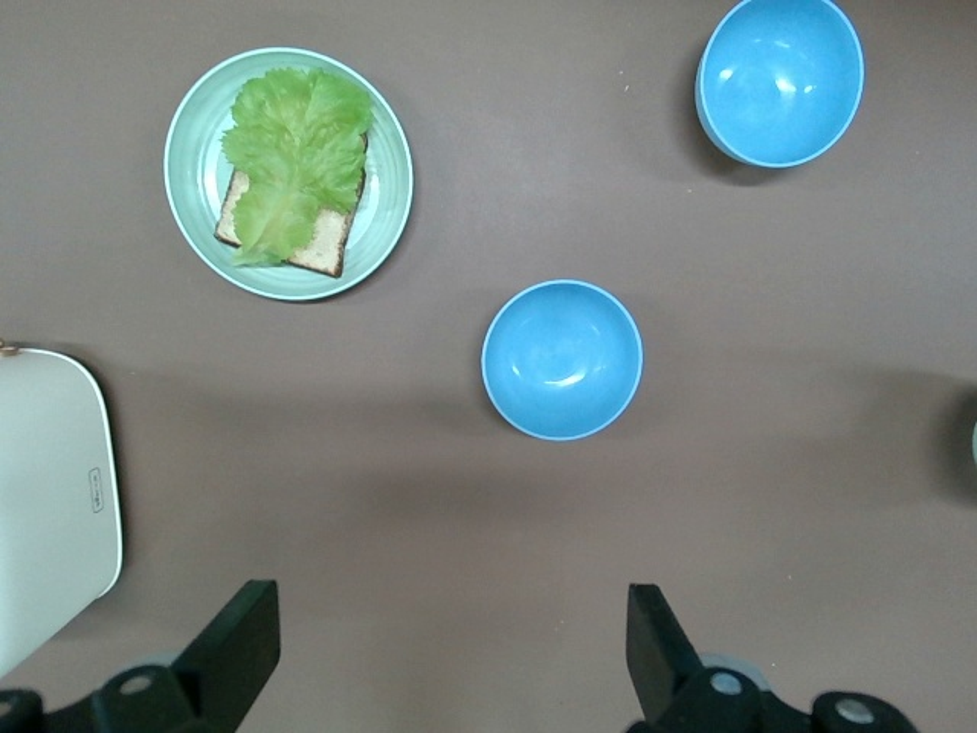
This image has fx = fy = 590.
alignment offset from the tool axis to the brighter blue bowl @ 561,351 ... right by 2.8 inches; up by 1.9 inches
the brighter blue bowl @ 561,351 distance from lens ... 20.9 inches
